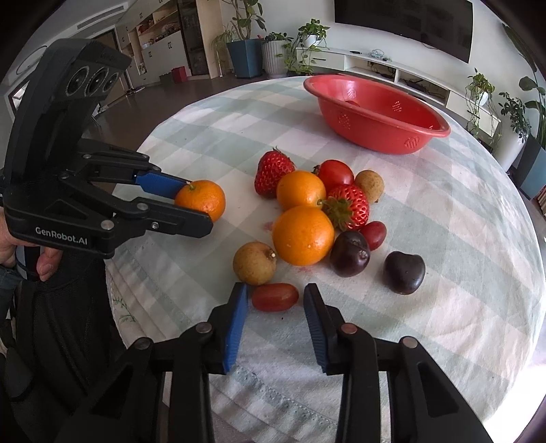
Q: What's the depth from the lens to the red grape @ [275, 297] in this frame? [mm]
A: Roughly 114 mm
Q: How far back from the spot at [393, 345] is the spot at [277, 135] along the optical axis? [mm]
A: Roughly 167 mm
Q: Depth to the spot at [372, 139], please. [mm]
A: Roughly 182 mm
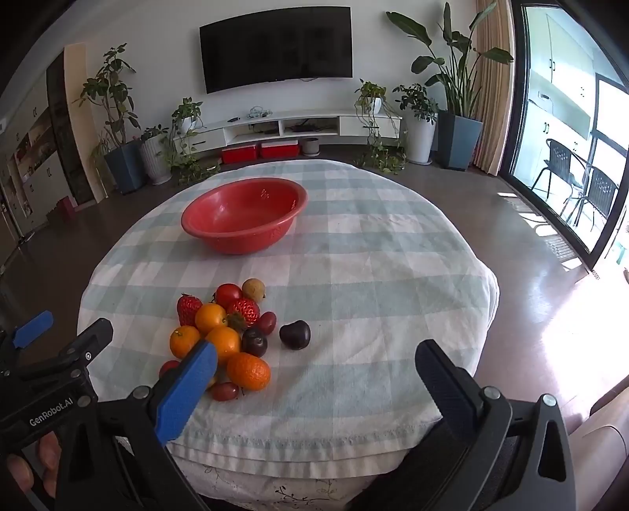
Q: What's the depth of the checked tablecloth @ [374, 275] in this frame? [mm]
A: Roughly 299 mm
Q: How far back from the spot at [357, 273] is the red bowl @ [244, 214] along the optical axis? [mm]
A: Roughly 108 mm
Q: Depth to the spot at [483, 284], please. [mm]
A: Roughly 276 mm
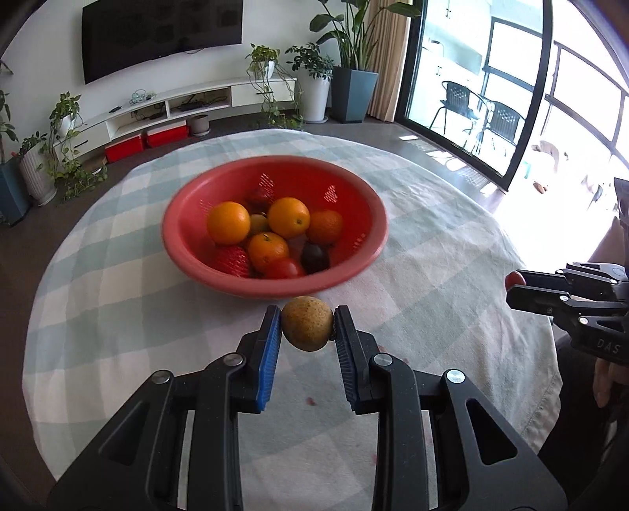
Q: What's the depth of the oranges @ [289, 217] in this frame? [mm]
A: Roughly 207 mm
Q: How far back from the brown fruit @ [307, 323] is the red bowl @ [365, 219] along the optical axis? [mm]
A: Roughly 104 mm
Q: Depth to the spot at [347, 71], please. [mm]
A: Roughly 1621 mm
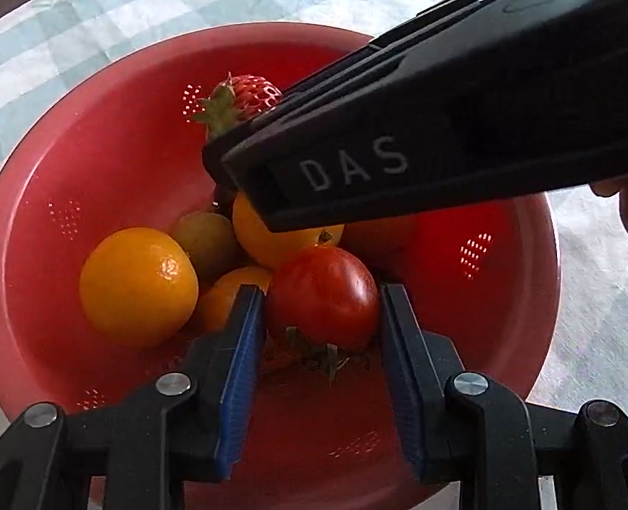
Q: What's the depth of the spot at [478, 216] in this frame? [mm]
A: Roughly 153 mm
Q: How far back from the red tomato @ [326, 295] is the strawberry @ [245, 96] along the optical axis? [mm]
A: Roughly 31 mm
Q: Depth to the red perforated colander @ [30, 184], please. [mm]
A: Roughly 139 mm
